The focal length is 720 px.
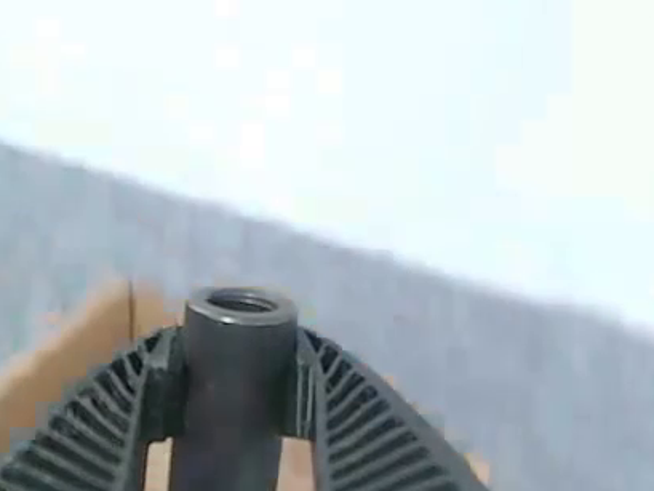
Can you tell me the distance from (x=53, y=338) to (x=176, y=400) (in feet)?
0.483

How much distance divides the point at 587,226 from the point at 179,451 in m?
0.313

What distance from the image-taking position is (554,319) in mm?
391

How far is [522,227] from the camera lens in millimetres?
391

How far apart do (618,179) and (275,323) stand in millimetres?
301

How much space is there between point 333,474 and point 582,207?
0.322 meters

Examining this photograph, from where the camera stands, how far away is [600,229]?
15.19 inches

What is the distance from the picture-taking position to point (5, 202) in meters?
0.359

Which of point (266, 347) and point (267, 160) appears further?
point (267, 160)

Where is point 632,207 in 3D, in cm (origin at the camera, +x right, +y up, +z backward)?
(15.4, 2.0, -37.7)

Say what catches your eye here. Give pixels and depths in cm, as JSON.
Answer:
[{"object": "sleeve", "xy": [231, 429], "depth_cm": 11.7}]

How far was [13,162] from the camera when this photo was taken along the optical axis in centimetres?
38.8

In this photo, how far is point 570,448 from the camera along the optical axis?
32.0cm

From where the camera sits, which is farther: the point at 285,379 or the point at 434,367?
the point at 434,367

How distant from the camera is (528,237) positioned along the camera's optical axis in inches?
15.50

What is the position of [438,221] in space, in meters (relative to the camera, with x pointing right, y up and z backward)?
(0.061, 0.013, -0.397)

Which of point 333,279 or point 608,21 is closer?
point 608,21

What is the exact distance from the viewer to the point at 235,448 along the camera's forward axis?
118 millimetres
